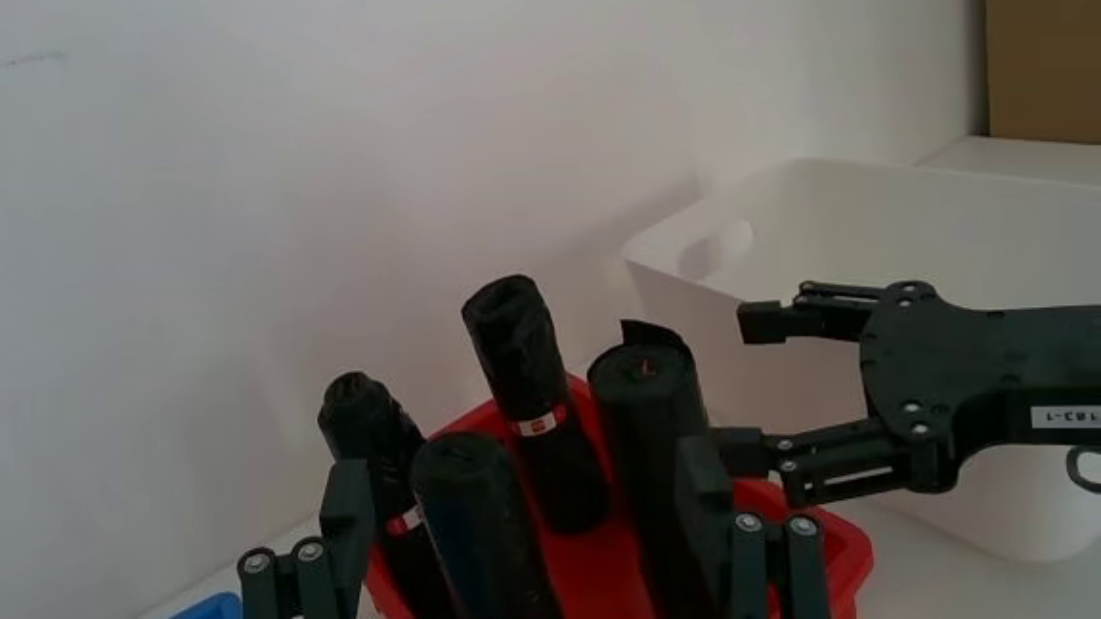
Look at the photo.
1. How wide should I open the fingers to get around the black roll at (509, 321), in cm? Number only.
3.7
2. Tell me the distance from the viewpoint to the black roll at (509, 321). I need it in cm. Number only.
39.1
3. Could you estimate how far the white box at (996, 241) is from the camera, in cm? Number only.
48.5
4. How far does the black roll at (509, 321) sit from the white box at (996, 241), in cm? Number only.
33.4
